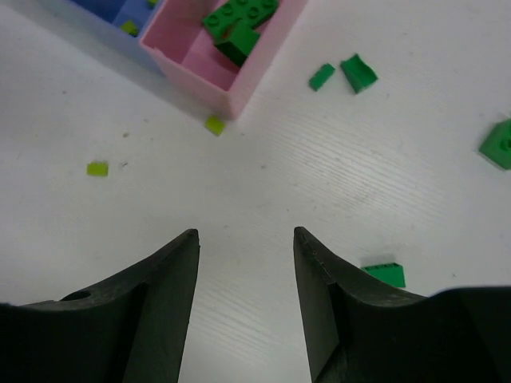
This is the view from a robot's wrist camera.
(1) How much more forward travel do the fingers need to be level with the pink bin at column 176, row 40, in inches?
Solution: 7.1 in
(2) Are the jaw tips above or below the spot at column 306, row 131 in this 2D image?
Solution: below
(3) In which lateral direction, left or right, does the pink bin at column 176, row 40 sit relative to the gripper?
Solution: left
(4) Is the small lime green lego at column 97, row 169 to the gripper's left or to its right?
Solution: left
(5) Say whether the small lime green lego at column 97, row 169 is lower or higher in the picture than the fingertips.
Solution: higher
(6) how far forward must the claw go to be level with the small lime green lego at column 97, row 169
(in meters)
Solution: 0.118 m
